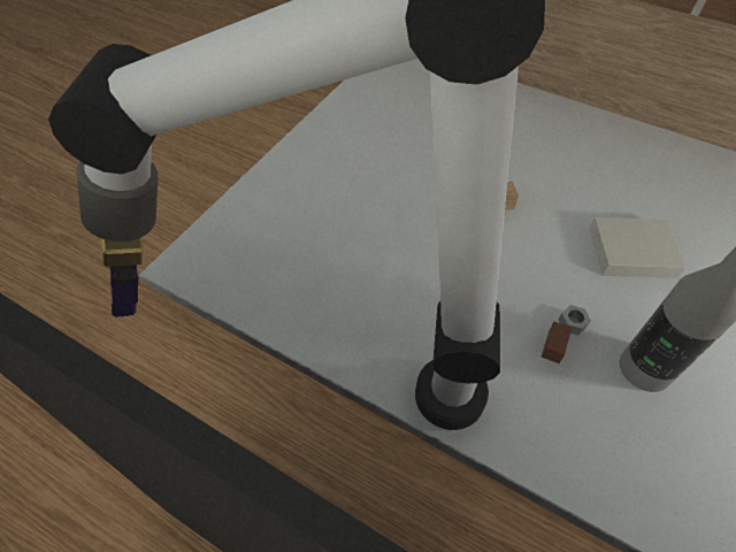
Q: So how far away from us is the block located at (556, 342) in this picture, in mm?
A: ~796 millimeters
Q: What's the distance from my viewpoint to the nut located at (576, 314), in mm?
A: ~848 millimeters
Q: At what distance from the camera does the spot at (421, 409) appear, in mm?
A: ~748 millimeters
